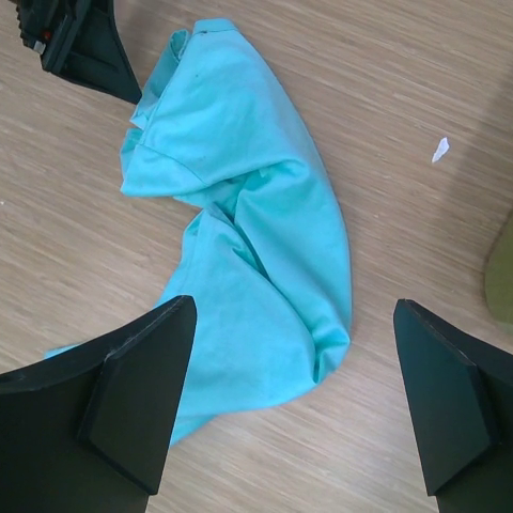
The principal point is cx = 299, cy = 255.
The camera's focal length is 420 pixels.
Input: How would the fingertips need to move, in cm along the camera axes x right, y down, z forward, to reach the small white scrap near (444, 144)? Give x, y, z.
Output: 14.9, -13.1, 27.4
